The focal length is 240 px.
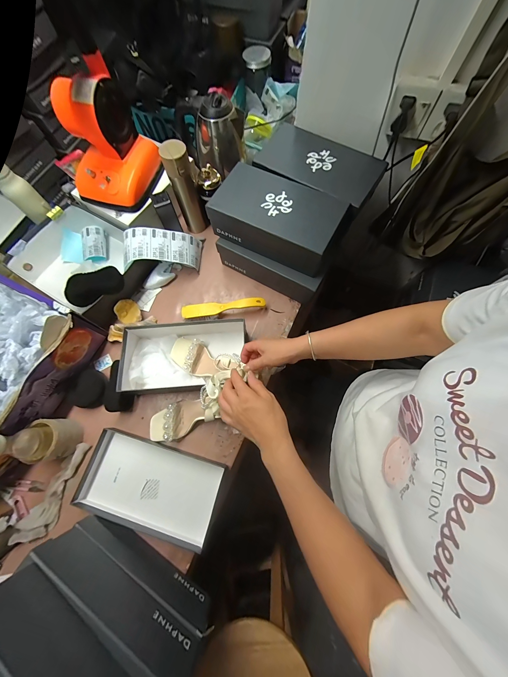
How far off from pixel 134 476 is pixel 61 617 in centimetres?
24.1

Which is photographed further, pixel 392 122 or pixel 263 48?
pixel 263 48

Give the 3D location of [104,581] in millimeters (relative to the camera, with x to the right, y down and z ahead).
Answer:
(-248, 402, 393)

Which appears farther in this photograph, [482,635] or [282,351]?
[282,351]

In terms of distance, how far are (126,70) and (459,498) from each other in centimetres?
114.4

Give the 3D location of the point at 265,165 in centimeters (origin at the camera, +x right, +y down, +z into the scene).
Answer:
(2.8, -43.2, 59.1)

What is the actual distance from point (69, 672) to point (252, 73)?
135.9 centimetres

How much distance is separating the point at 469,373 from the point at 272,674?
30.61 inches

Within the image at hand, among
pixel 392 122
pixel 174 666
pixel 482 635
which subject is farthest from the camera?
pixel 392 122

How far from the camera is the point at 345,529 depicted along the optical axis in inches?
11.62

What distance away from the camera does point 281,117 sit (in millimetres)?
790

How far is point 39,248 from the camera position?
69.3 centimetres

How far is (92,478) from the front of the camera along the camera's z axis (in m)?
0.55

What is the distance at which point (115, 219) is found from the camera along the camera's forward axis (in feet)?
2.12

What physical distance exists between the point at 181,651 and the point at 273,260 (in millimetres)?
747

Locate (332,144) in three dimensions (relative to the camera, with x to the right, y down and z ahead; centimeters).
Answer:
(19.5, -48.2, 59.1)

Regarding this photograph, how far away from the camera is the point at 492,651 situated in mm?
150

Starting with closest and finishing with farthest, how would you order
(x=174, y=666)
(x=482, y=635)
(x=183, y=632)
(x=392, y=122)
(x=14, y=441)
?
(x=482, y=635)
(x=174, y=666)
(x=183, y=632)
(x=14, y=441)
(x=392, y=122)

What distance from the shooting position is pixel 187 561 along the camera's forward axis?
0.51m

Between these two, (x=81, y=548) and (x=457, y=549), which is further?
(x=81, y=548)

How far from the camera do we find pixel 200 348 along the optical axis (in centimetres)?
63.1

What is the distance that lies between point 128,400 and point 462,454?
636mm

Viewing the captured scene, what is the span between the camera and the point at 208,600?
1.568 ft
